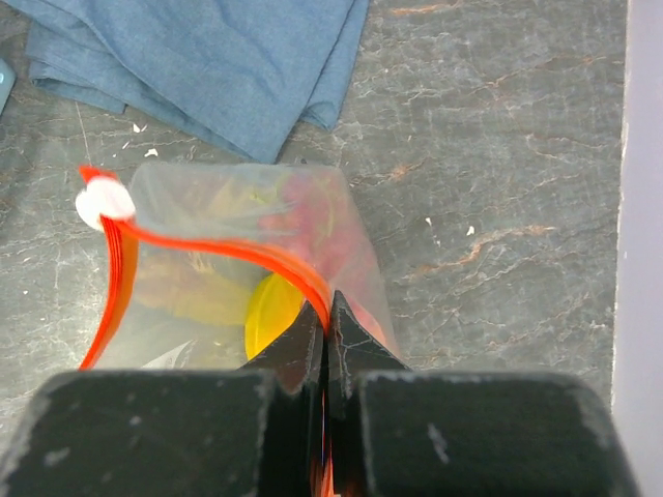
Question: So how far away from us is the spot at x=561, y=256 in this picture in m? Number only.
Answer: 0.436

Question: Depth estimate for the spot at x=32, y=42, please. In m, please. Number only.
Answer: 0.323

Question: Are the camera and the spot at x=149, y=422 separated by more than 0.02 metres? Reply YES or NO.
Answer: YES.

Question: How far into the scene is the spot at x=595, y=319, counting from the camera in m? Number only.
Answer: 0.440

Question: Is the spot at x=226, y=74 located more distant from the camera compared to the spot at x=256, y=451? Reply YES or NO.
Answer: YES.

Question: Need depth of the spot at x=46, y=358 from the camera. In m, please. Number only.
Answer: 0.329

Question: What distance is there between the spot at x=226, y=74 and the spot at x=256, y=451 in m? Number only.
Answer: 0.373

